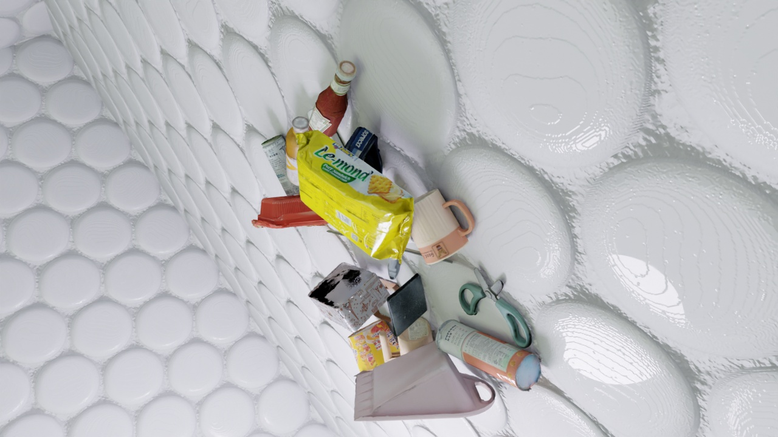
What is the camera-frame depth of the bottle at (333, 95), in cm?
101.7
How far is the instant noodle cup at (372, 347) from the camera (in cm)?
146.8
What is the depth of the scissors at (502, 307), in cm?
101.9
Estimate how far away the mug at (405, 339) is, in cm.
129.5
